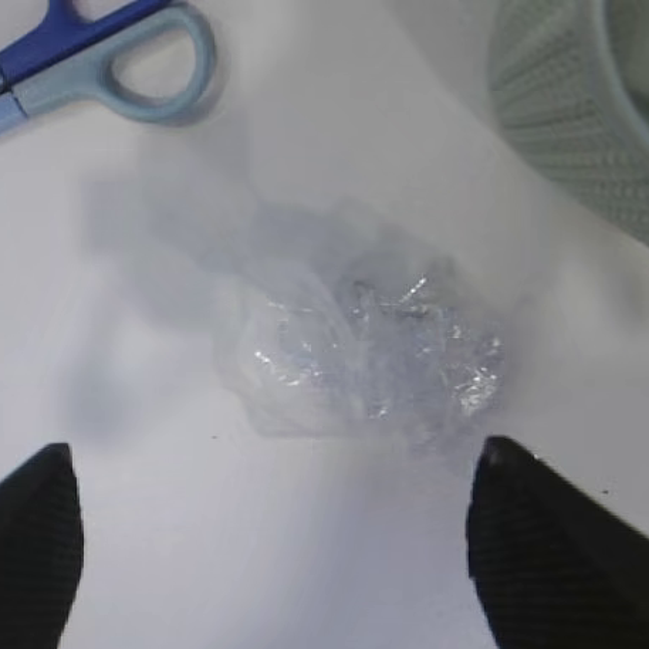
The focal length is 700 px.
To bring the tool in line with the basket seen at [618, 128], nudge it right.
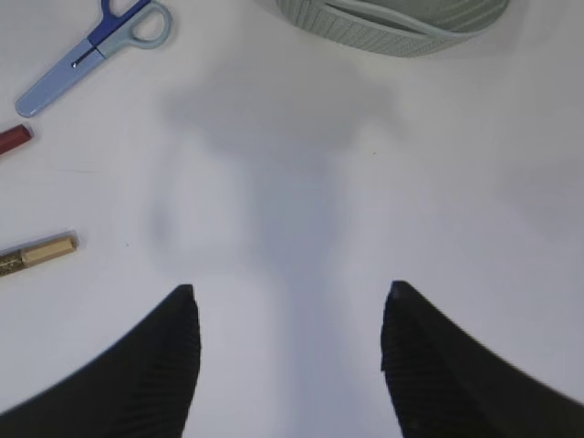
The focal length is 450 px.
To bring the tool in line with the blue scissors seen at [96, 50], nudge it left.
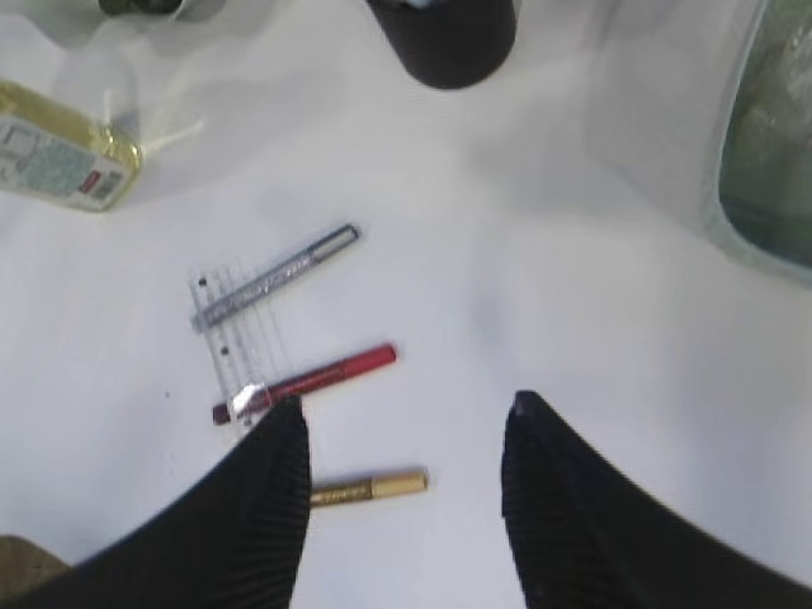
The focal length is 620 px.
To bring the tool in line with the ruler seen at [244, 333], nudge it left.
